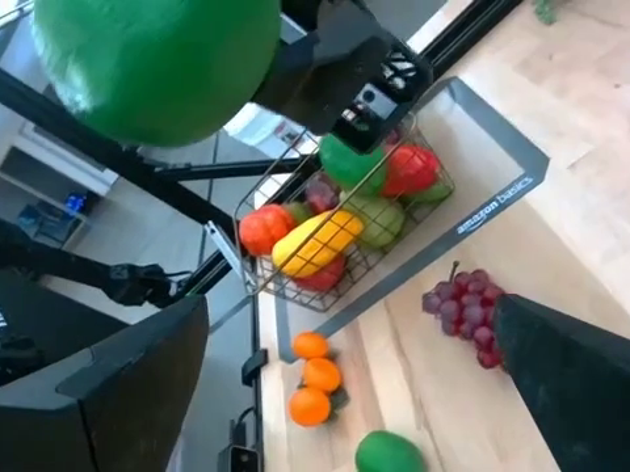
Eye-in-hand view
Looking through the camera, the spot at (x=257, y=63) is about 4.9 inches away.
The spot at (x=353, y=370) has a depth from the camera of 19.3 inches.
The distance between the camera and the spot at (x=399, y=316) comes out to 18.9 inches.
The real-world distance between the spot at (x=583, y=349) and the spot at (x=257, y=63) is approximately 4.3 inches.
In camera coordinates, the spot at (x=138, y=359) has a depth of 2.8 inches.
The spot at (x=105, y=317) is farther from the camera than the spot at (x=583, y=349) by 92.3 inches.
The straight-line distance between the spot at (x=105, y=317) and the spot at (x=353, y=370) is 91.5 inches.
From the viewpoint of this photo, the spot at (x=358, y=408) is 18.0 inches away.
